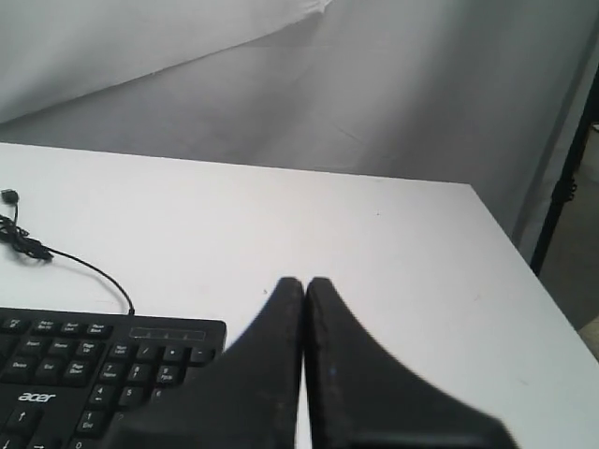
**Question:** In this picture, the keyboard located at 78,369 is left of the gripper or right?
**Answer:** Left.

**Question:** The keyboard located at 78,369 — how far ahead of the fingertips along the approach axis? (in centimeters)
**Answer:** Approximately 17.7 cm.

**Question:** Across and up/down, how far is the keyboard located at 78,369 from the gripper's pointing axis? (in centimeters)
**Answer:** Left 16.1 cm, then down 15.7 cm.

